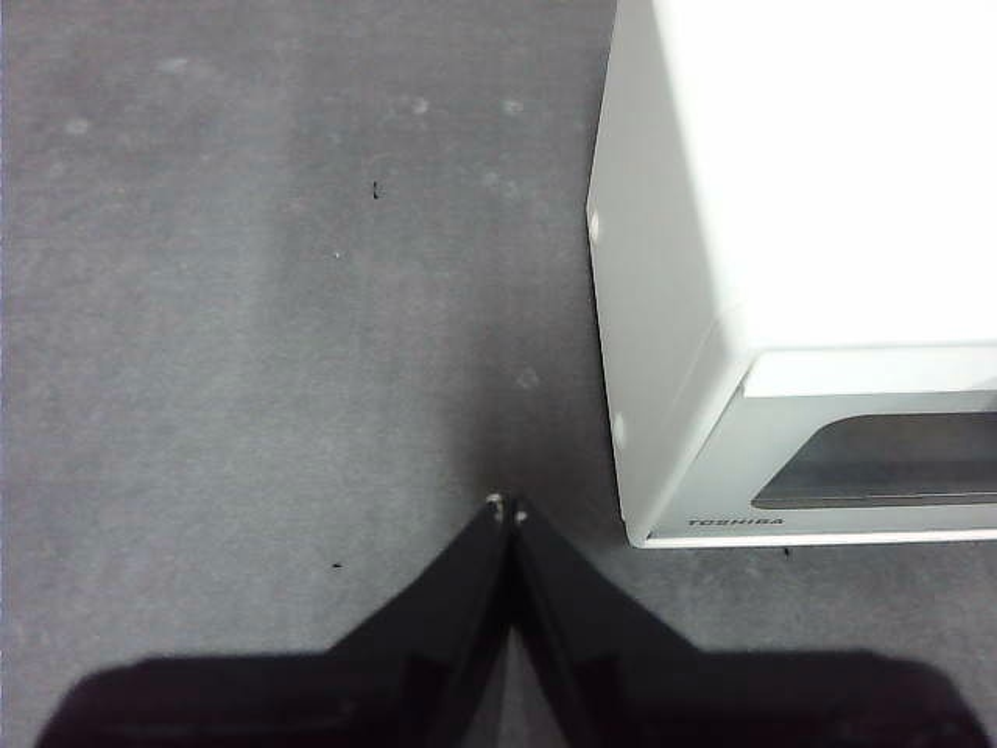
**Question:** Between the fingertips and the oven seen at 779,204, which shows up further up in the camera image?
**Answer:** The oven seen at 779,204.

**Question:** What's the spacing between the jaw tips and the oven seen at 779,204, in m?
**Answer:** Roughly 0.123 m.

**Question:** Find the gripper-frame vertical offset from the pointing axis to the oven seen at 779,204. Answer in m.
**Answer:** 0.047 m up.

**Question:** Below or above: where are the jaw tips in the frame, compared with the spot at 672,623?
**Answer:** Above.

